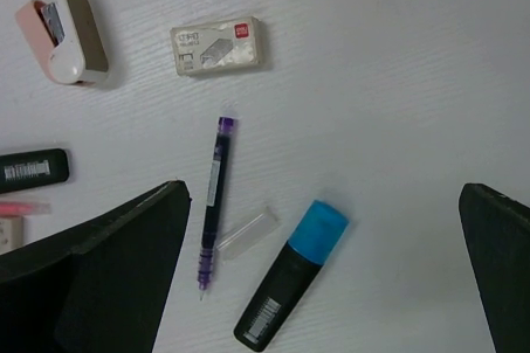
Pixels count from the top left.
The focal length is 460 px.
If you covered the half of the photo that does show the stapler, which half would stay visible, left or right?

Right.

If the image were rotated 180 degrees, which side of the green highlighter near (9, 172) would the blue highlighter near (291, 276) be on, left or right?

Left.

Horizontally in the camera view, the space between the blue highlighter near (291, 276) and the green highlighter near (9, 172) lies on which side of the green highlighter near (9, 172), left or right?

Right.

If you stood in front of the camera facing into its lens, which hand would be on the side of the stapler: right or left?

Right.

